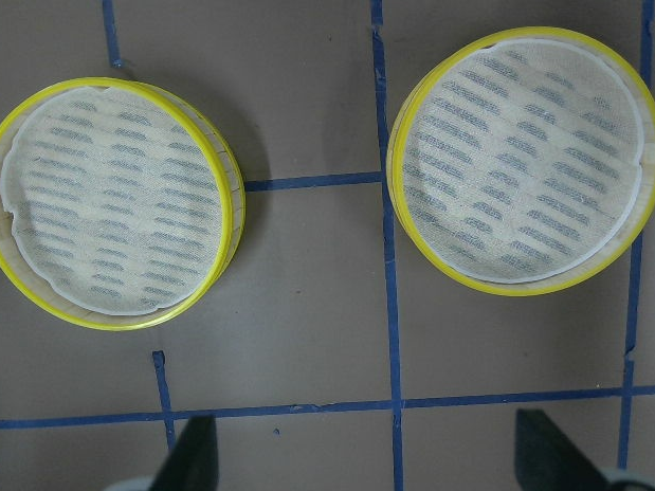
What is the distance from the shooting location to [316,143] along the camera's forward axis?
0.463m

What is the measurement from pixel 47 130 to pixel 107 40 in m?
0.099

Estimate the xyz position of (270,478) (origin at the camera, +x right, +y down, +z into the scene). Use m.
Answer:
(-0.063, 0.256, 0.539)

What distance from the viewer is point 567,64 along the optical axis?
410mm

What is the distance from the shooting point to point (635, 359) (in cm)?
49.8

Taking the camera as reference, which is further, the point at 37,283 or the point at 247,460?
the point at 247,460

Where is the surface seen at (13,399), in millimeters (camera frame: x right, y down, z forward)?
(-340, 167, 529)

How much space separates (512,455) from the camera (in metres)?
0.524

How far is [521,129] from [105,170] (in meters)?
0.373

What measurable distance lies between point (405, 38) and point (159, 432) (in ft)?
1.548

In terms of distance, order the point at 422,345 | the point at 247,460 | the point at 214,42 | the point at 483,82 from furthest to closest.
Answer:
the point at 247,460 > the point at 422,345 > the point at 214,42 > the point at 483,82

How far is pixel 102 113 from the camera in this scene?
1.423ft

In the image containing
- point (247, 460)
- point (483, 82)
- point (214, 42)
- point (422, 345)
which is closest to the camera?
point (483, 82)

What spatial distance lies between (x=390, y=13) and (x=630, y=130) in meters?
0.230

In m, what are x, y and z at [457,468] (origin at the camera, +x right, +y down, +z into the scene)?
(0.140, 0.240, 0.529)

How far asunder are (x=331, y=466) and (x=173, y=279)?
0.869 ft

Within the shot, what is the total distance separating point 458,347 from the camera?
50.1 cm

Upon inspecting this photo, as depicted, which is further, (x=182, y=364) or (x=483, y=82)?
(x=182, y=364)

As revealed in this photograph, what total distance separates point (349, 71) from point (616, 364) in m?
0.394

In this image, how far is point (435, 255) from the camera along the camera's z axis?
0.425 metres

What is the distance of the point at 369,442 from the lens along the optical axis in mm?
526

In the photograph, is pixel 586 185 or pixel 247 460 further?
pixel 247 460

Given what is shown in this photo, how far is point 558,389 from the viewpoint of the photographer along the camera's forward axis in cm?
50.7
